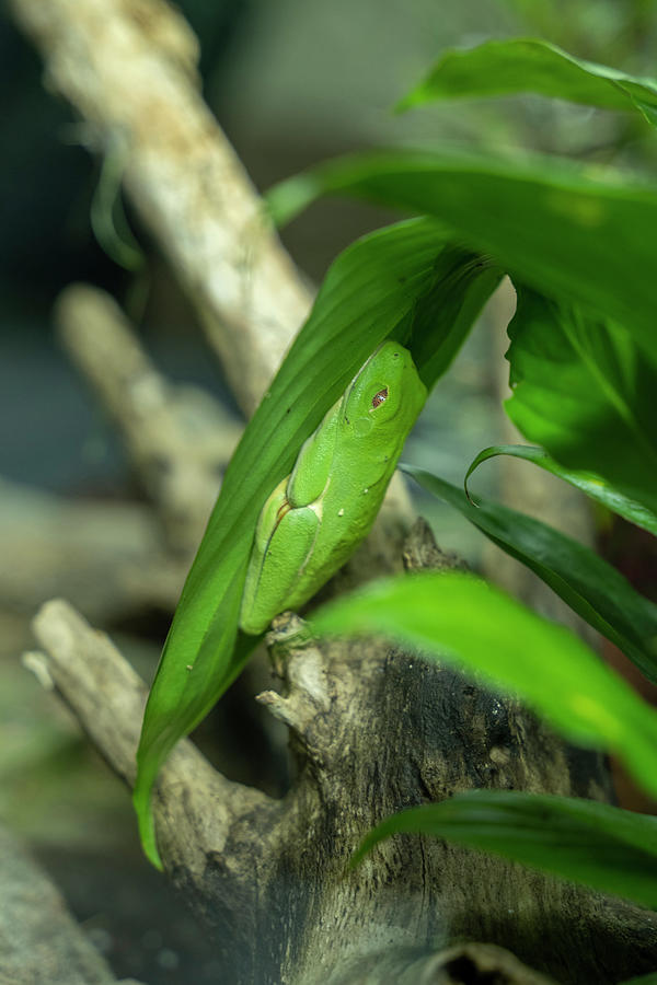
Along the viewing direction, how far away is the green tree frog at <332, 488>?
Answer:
20.3cm
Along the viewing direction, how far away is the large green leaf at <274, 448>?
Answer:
17.8cm
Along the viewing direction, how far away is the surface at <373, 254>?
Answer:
15.8cm
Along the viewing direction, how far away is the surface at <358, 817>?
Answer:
18.0cm
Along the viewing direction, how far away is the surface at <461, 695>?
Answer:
18.0cm
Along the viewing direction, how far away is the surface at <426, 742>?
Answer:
17.9cm
